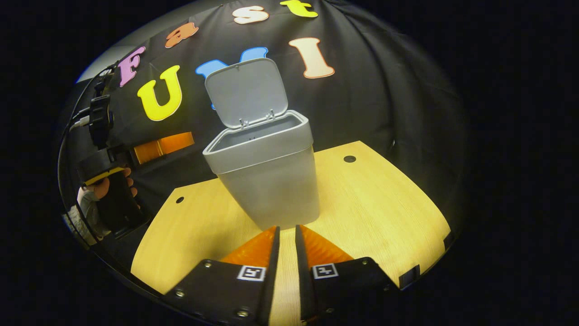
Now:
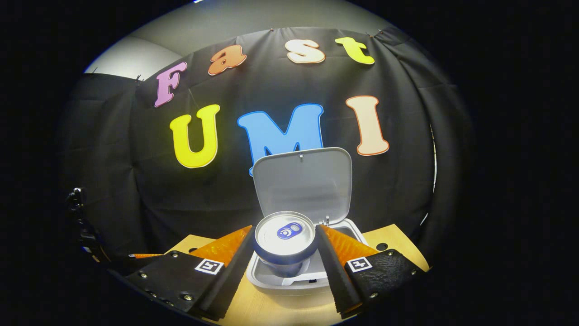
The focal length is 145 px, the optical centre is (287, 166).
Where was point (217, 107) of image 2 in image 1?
[177, 66]
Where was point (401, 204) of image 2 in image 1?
[361, 125]
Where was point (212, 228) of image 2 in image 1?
[193, 175]
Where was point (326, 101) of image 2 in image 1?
[270, 44]
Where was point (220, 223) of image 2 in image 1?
[198, 165]
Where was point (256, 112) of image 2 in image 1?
[210, 61]
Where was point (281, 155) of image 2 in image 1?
[222, 70]
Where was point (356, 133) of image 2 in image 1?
[301, 63]
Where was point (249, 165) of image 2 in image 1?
[211, 104]
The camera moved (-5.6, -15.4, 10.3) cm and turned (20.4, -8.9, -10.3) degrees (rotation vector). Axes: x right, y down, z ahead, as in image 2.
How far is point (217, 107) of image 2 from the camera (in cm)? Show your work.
Same point in image 1: (177, 66)
Lens distortion: too large to triangulate
Depth by eye: about 52.8 cm
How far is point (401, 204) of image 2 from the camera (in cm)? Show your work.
Same point in image 1: (361, 125)
Lens distortion: too large to triangulate
Depth by eye: about 56.1 cm
